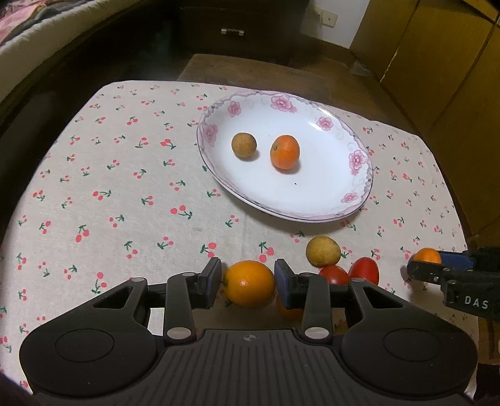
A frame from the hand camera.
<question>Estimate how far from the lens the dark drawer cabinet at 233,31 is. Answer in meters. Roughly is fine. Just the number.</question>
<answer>0.77</answer>
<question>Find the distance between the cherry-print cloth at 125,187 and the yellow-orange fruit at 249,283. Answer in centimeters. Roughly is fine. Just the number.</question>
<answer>15</answer>
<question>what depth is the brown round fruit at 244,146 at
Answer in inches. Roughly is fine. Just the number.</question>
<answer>9</answer>
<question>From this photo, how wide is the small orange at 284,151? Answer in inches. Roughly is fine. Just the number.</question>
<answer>1</answer>
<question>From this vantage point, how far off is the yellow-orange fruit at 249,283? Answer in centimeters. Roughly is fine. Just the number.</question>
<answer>14</answer>
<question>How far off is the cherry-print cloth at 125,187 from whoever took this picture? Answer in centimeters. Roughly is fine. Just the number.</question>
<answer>20</answer>
